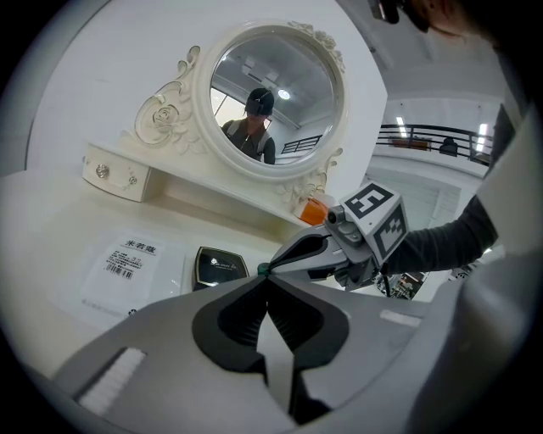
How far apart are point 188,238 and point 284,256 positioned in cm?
15.4

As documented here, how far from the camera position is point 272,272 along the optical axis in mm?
165

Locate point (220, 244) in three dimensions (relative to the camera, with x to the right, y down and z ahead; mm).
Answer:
(-86, 51, 221)

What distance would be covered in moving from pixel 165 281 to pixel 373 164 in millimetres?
3155

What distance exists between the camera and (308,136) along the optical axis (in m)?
0.418

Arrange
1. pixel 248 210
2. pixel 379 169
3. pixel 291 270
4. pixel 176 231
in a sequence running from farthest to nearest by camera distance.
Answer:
1. pixel 379 169
2. pixel 248 210
3. pixel 176 231
4. pixel 291 270

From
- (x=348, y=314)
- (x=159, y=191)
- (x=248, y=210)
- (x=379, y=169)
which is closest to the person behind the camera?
(x=348, y=314)

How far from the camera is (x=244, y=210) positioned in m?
0.389

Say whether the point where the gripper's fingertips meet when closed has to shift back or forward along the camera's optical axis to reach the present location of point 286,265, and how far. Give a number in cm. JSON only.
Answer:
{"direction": "forward", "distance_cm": 5.2}

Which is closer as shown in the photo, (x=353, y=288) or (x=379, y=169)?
(x=353, y=288)

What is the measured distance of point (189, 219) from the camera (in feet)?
0.795

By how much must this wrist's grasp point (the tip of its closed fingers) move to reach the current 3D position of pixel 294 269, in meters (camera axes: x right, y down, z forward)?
(0.026, 0.013, 0.043)

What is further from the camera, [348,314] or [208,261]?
[208,261]

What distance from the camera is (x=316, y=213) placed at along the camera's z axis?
0.363 metres

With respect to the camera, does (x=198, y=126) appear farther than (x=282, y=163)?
No

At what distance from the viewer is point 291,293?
0.075 m

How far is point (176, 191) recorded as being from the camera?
295 mm

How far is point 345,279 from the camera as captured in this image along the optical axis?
0.165 m

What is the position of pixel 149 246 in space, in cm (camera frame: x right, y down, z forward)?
(-14.6, 3.7, 12.4)

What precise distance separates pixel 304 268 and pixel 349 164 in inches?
24.08

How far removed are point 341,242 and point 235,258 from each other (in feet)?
0.472

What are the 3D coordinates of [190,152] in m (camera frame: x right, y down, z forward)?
(-0.198, -0.165, 0.279)

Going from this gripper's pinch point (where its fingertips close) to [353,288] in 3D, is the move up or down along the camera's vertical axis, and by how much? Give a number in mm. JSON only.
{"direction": "down", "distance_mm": 56}

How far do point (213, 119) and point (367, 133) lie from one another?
2.525 feet

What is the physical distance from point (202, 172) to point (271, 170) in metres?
0.193

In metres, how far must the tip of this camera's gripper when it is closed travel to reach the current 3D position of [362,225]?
0.105

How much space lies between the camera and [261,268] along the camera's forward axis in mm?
175
